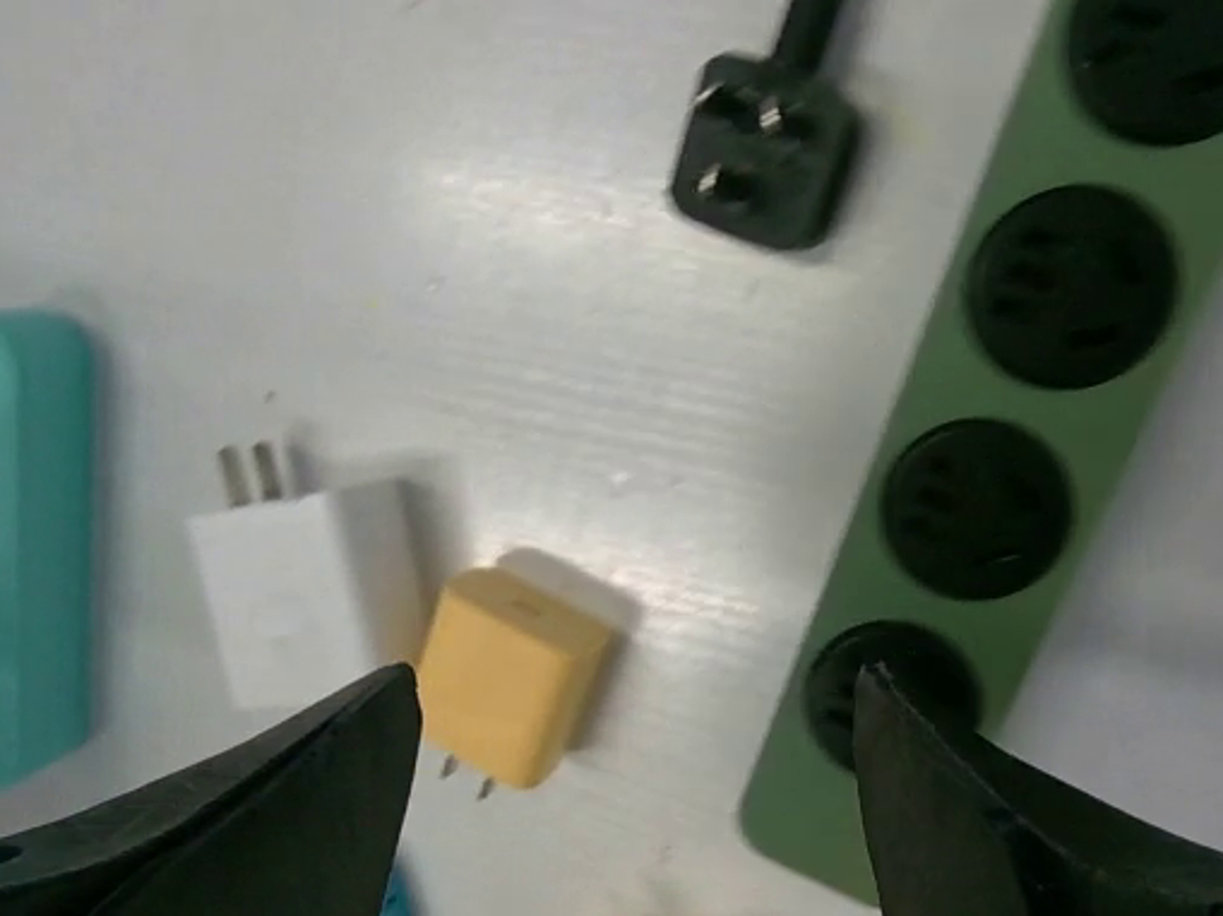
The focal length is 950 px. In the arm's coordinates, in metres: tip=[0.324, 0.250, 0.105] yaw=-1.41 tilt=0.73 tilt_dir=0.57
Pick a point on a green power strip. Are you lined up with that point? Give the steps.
Green power strip: at (1156, 106)
Spot straight below the gripper: (774, 571)
Error right in the picture ≈ 0.073 m
Error up in the picture ≈ 0.095 m
Picture right, in the arm's axes = (cos(yaw), sin(yaw)) = (cos(-1.41), sin(-1.41)) = (0.160, -0.987)
Picture up, in the arm's axes = (-sin(yaw), cos(yaw)) = (0.987, 0.160)
Move = error right × picture right + error up × picture up = 0.073 × (0.160, -0.987) + 0.095 × (0.987, 0.160) = (0.105, -0.057) m
New position = tip + move = (0.324, 0.250) + (0.105, -0.057) = (0.429, 0.193) m
Distance to move = √(0.105² + (-0.057)²) = 0.119 m
Lined up (within 0.02 m)? 0.119 ≥ 0.02, so no
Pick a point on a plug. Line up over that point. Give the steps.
Plug: at (313, 590)
Spot straight below the gripper: (774, 571)
Error right in the picture ≈ -0.112 m
Error up in the picture ≈ -0.006 m
Picture right, in the arm's axes = (cos(yaw), sin(yaw)) = (cos(-1.41), sin(-1.41)) = (0.160, -0.987)
Picture up, in the arm's axes = (-sin(yaw), cos(yaw)) = (0.987, 0.160)
Move = error right × picture right + error up × picture up = -0.112 × (0.160, -0.987) + (-0.006) × (0.987, 0.160) = (-0.024, 0.110) m
New position = tip + move = (0.324, 0.250) + (-0.024, 0.110) = (0.300, 0.360) m
Distance to move = √((-0.024)² + 0.110²) = 0.113 m
Lined up before the move (within 0.02 m)? 0.113 ≥ 0.02, so no
